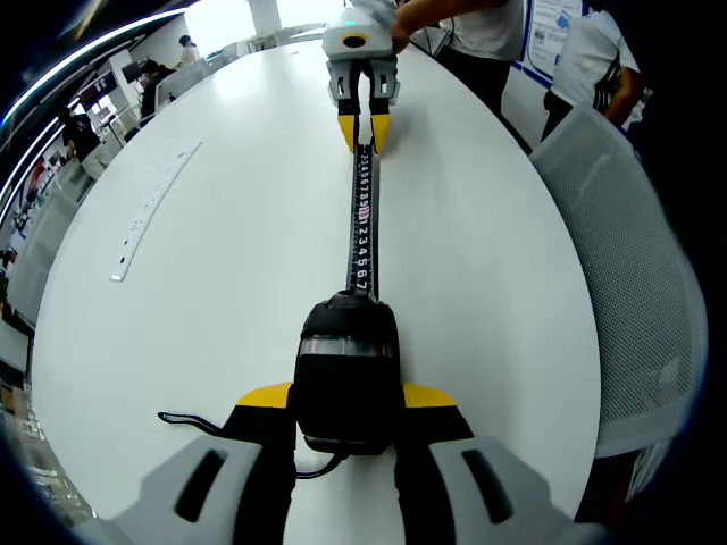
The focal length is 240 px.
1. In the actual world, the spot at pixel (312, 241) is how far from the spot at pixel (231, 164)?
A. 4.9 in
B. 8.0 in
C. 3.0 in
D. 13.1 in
B.
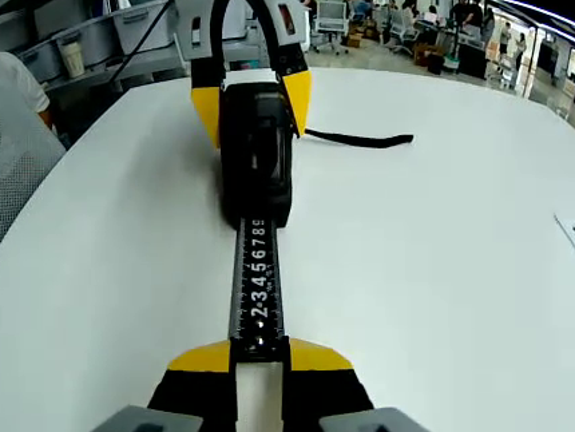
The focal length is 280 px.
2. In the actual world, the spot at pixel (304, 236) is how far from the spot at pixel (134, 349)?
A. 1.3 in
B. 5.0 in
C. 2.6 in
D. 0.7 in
B.
